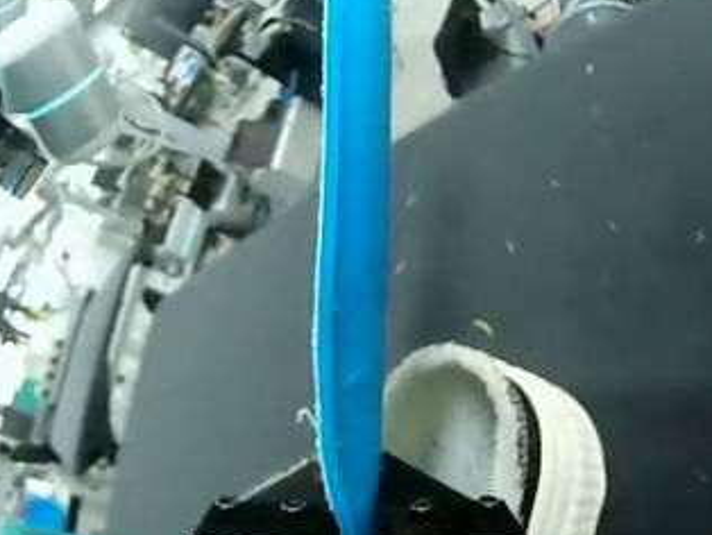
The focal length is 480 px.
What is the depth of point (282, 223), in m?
0.420
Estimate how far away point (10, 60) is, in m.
0.322
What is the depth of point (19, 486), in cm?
370.9
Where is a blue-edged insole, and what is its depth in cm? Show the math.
Location: (348, 232)
Opposite edges: (316, 293), (387, 295)
Apparent size = sqrt((387 - 316)^2 + (295 - 293)^2) = 71 px
Actual size ≈ 1.2 cm
Distance = focal length * actual size / apparent size = 480 * 1.2 / 71 = 8.1 cm
